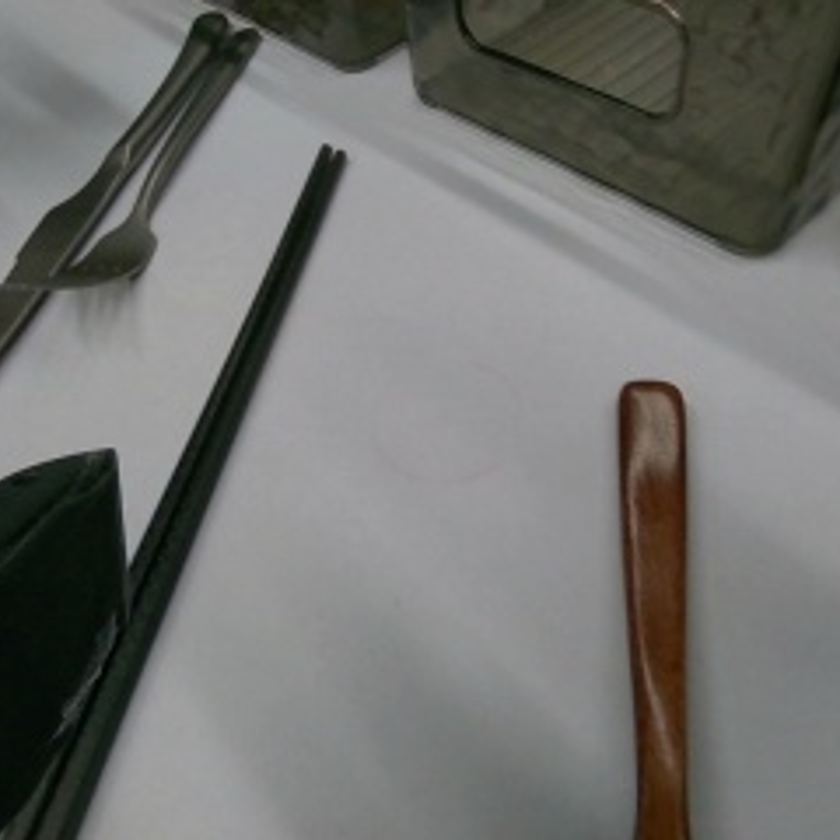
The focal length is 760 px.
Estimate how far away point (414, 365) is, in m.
0.210
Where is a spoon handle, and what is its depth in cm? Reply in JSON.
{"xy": [656, 596], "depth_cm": 15.5}
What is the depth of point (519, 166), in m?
0.256
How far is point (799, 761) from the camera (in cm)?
13.9
